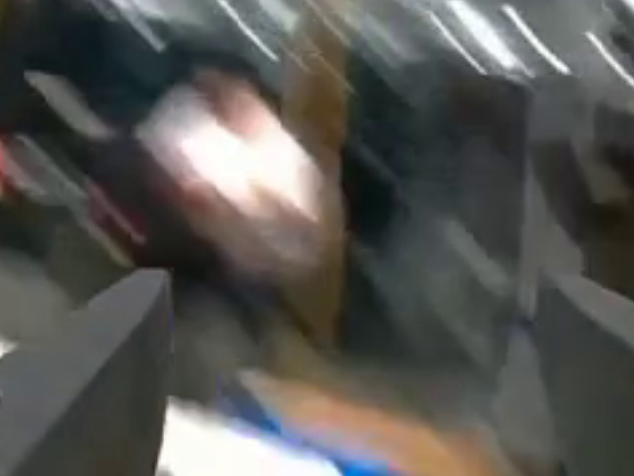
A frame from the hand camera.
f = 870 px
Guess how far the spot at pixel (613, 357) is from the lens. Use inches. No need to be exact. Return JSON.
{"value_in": 3}
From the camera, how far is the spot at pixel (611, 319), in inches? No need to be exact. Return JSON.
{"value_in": 4}
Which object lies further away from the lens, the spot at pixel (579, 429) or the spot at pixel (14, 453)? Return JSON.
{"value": "spot at pixel (579, 429)"}
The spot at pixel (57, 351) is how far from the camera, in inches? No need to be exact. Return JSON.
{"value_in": 3}
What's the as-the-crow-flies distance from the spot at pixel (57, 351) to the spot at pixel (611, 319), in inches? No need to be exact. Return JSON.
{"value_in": 2}
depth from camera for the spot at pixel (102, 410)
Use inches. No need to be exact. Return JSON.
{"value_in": 3}
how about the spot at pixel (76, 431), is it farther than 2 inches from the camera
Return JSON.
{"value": true}
